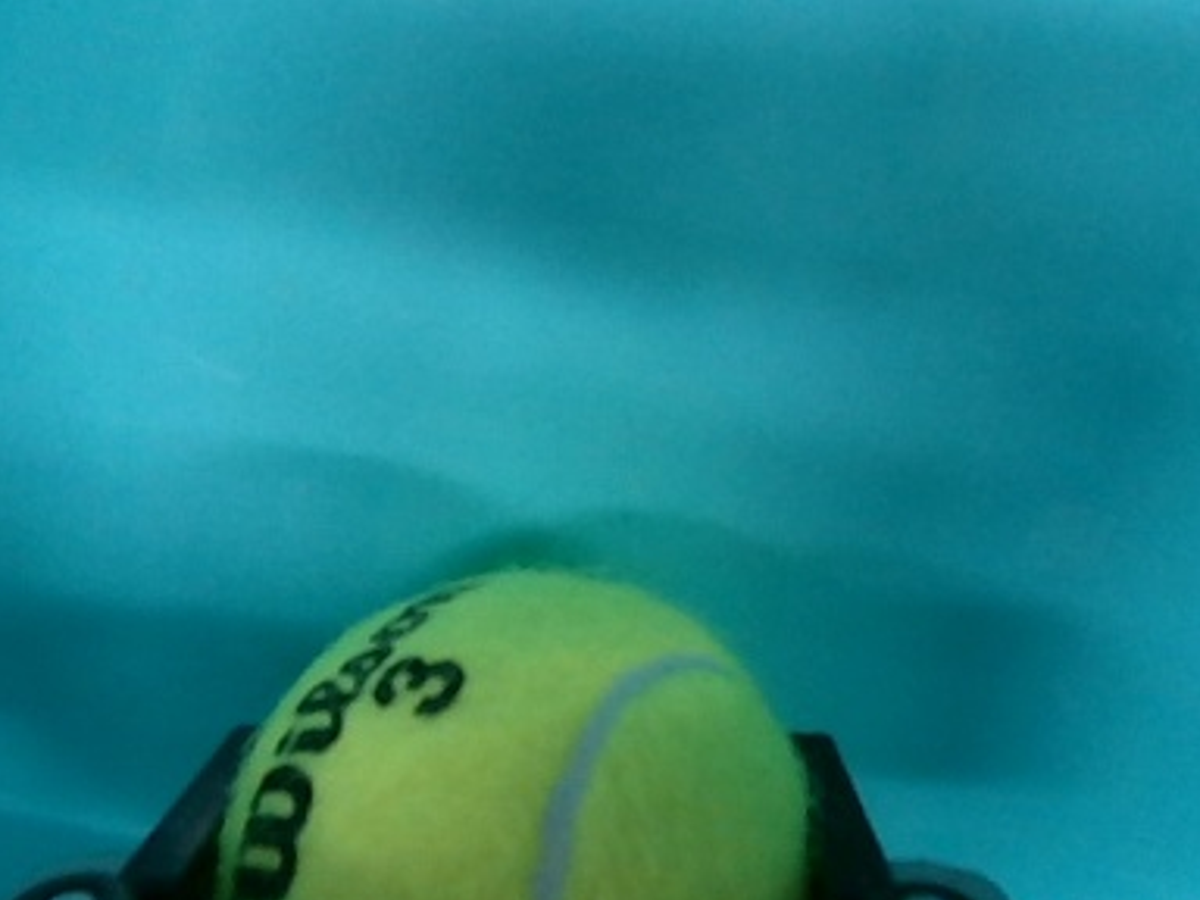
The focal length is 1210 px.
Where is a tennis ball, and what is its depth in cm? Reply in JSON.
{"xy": [510, 860], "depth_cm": 11.4}
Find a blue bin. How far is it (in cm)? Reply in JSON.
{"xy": [885, 126], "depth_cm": 14.1}
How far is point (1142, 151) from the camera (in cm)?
14.3
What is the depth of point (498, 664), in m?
0.128
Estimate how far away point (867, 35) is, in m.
0.138
